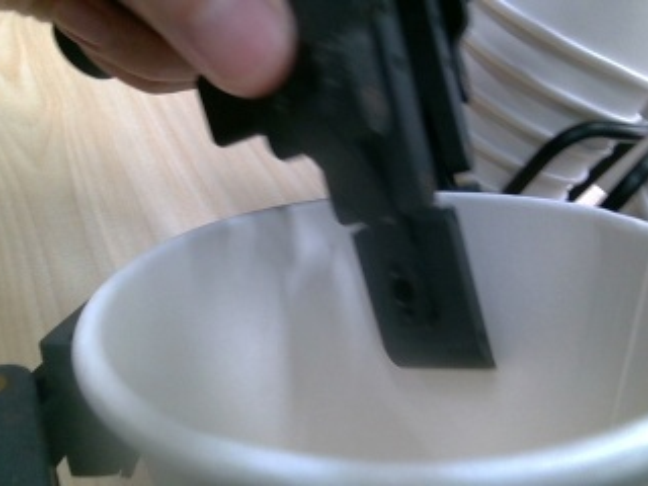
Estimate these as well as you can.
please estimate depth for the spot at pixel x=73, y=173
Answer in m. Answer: 0.222 metres, roughly.
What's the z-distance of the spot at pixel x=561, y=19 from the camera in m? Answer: Around 0.144 metres.
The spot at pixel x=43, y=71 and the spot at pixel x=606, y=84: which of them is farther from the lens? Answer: The spot at pixel x=43, y=71 is the farther one.
